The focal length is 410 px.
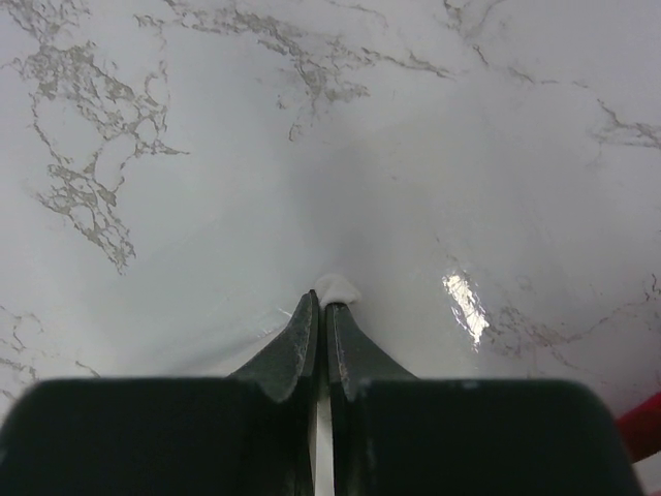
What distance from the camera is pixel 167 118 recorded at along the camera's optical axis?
6.14 inches

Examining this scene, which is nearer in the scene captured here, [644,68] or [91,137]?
[644,68]

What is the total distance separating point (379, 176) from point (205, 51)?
0.081 meters

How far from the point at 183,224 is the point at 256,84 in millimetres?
61

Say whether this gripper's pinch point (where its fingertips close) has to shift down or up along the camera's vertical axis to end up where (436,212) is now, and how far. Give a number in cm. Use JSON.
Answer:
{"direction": "up", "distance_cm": 3.4}

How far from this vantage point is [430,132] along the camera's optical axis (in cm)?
14.4

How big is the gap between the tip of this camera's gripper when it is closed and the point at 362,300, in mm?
15

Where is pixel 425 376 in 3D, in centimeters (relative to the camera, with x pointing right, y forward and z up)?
(3.7, 15.3, -4.8)

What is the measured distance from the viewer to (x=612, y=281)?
14.2 centimetres

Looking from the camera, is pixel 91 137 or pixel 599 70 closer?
pixel 599 70

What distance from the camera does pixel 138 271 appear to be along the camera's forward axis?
0.536 ft

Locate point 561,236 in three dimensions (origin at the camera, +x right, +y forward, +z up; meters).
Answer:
(0.083, 0.142, 0.005)

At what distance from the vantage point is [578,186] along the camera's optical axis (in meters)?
0.140

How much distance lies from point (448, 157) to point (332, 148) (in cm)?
4.2

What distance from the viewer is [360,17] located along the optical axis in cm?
14.4

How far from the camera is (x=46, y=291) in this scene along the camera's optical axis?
170 mm

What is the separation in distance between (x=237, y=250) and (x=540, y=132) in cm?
11.9

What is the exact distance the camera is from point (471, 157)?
0.144 metres

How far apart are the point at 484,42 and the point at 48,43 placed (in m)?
0.168

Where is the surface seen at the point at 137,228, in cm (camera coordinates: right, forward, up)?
(-7.7, 16.2, 0.8)

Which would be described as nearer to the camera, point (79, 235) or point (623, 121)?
point (623, 121)

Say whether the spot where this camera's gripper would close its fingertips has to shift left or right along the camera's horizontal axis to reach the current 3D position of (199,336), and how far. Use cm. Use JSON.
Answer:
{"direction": "left", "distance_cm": 5.0}

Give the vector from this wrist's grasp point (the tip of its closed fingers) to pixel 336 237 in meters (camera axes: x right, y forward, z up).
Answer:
(0.005, 0.003, 0.025)

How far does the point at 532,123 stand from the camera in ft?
0.459

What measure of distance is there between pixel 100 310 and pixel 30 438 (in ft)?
0.506
